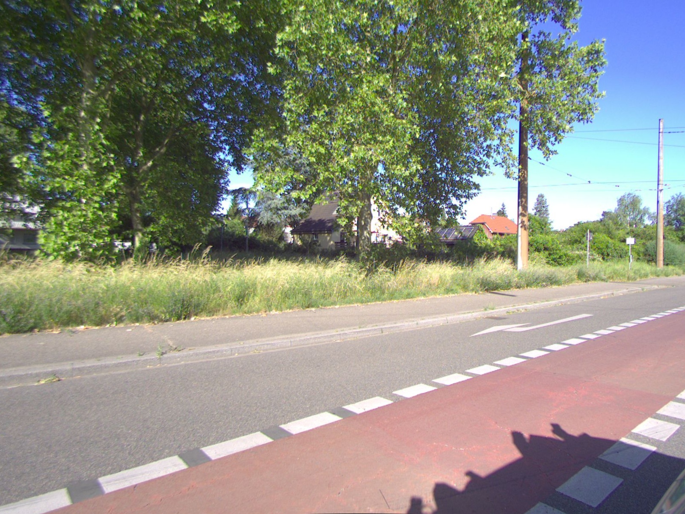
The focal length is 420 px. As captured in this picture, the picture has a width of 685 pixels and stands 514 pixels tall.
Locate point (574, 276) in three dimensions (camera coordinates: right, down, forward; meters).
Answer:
(10.38, 0.84, 18.53)

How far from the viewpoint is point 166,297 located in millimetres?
8517

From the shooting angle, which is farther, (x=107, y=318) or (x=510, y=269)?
(x=510, y=269)

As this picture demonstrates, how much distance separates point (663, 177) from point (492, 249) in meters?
12.3

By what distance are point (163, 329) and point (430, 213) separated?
44.2 ft

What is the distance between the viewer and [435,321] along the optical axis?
9224mm

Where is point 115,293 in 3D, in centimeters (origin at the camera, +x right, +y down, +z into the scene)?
(-430, 66, 832)

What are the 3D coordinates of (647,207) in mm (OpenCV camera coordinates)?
(48283, -7519, 64712)

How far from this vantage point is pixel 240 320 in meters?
8.37

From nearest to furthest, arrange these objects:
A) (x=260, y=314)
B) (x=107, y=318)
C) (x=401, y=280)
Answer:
(x=107, y=318)
(x=260, y=314)
(x=401, y=280)

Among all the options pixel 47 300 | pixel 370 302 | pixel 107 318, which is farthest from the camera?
pixel 370 302

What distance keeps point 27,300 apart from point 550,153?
15298mm

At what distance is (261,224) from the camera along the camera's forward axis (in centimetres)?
5341

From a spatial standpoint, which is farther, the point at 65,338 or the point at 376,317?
the point at 376,317

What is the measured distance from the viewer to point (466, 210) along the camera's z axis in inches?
661

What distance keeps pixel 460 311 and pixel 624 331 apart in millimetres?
3406

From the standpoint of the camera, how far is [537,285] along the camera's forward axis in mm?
16586

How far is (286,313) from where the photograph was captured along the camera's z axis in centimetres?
921

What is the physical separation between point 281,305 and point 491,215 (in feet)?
240

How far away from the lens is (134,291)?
8.36 m

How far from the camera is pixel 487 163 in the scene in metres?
14.8

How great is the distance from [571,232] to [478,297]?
3212cm

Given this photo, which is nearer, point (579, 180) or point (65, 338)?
point (65, 338)
